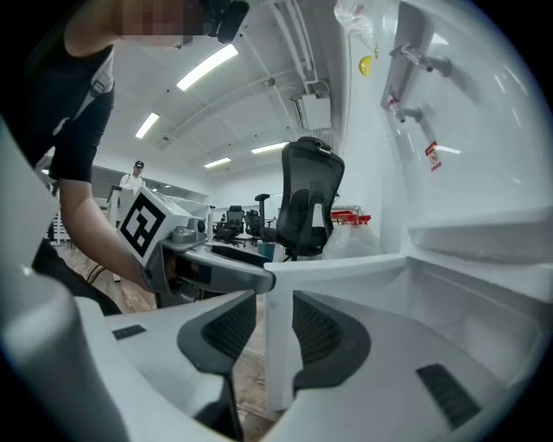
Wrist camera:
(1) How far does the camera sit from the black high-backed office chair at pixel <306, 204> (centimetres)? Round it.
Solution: Approximately 86 centimetres.
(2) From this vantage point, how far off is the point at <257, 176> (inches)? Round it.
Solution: Approximately 199 inches.
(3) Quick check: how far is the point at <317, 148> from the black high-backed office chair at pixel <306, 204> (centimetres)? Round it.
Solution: Approximately 37 centimetres.
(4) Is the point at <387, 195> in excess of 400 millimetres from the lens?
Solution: Yes.
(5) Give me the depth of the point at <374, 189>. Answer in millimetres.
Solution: Approximately 982 millimetres.
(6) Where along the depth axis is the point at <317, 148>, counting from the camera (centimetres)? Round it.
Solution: Approximately 75 centimetres.
